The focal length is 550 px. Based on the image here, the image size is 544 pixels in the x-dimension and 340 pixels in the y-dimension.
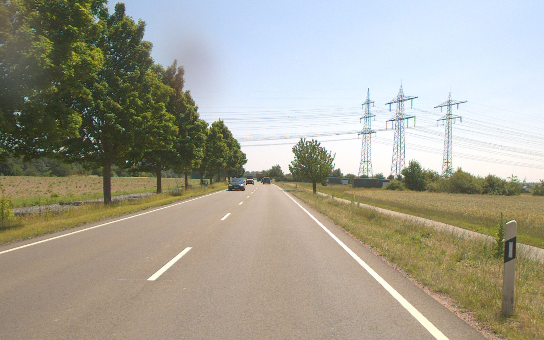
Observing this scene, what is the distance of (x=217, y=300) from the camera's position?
7.06 metres

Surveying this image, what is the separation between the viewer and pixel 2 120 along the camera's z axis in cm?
1453

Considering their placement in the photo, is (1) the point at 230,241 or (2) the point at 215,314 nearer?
(2) the point at 215,314

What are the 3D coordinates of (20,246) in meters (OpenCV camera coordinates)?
(-5.48, 1.60, 12.22)

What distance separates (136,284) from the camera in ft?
26.3

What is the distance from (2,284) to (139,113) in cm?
2405

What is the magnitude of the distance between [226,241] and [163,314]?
284 inches

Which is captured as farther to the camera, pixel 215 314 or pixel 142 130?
pixel 142 130

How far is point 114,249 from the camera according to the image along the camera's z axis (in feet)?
39.4

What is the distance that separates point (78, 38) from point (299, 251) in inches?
354

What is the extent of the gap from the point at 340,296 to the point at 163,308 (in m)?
2.30

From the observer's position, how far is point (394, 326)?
5.79m

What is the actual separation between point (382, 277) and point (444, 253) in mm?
4470

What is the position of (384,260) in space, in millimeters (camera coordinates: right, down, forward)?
(2160, 1658, 10513)

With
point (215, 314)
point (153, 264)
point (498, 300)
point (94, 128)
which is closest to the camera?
point (215, 314)

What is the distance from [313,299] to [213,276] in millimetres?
2106

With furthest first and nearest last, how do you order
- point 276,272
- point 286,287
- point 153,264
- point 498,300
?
point 153,264 → point 276,272 → point 286,287 → point 498,300

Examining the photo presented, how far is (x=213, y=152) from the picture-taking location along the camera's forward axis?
7640 cm

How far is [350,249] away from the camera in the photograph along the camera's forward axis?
12.2 meters

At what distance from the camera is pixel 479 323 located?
19.5 ft

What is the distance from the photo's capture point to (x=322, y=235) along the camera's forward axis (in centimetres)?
1508

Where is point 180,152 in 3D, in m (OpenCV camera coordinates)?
(-7.50, -1.41, 45.85)

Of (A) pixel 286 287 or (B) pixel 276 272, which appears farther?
(B) pixel 276 272
